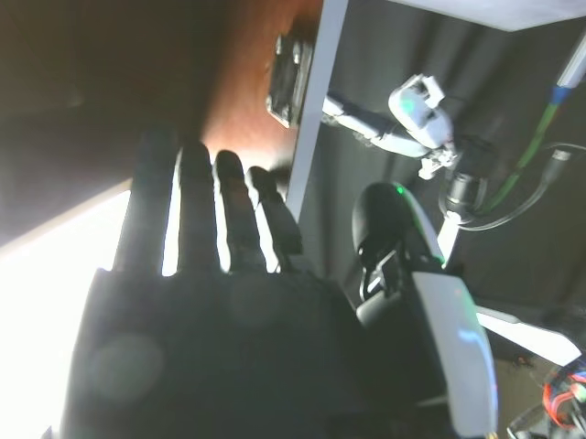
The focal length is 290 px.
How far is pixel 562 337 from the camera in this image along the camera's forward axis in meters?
0.381

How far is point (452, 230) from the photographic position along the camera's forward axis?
0.589 meters

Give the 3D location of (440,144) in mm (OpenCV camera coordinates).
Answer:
(240, -149, 469)

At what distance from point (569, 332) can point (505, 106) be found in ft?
2.309

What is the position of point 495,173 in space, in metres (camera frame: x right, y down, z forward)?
(0.380, -0.119, 0.534)

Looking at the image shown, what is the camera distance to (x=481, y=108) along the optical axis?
833 mm

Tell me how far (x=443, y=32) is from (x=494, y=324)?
0.768m

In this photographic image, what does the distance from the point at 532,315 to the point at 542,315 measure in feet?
0.046

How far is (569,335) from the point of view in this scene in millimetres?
385

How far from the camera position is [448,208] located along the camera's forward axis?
0.577 meters

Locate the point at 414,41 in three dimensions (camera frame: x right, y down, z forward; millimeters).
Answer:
(338, -549, 793)

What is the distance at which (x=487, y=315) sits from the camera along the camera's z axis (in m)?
0.515

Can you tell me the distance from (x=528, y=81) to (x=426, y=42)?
30.9 cm

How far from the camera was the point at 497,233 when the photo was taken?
1033 mm

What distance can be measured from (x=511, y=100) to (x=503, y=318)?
0.678 m

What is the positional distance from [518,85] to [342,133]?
1.673 ft

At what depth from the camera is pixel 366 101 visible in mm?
895

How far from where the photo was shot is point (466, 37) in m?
0.761
